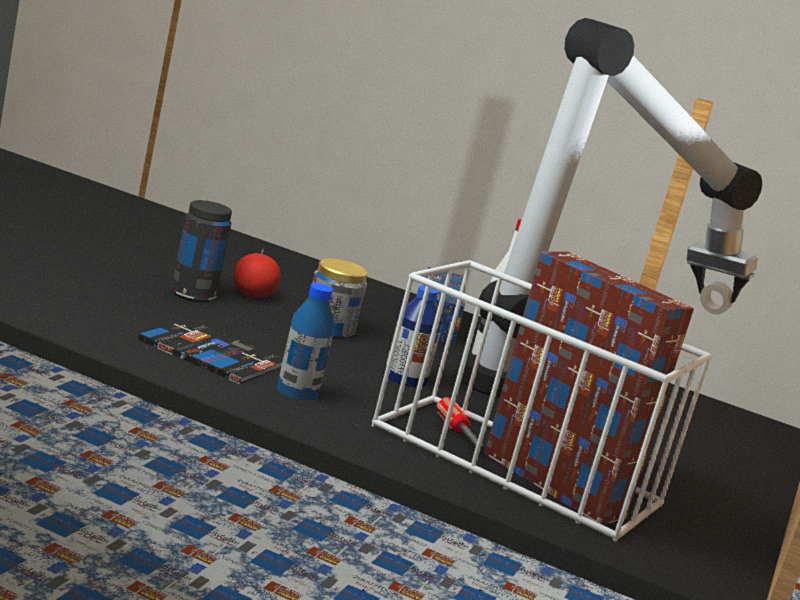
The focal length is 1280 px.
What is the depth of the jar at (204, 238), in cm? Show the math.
True size ≈ 15.5 cm
Opposite edges: (191, 300), (212, 202)
Apparent size = √((212 - 191)² + (300 - 202)²) = 100 px
Depth = focal length × true size / apparent size = 1280 × 15.5 / 100 = 198.4 cm
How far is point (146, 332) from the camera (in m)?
1.794
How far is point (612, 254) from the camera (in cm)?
487.9
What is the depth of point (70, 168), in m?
5.158
